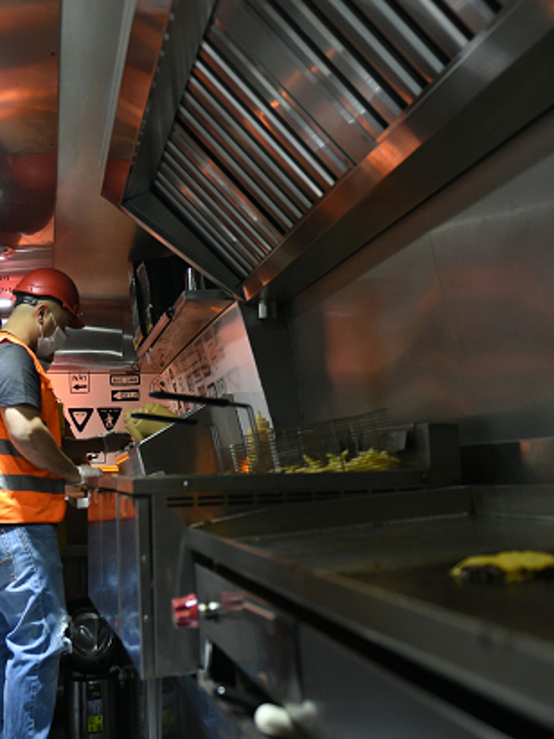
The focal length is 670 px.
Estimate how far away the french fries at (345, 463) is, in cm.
177.1
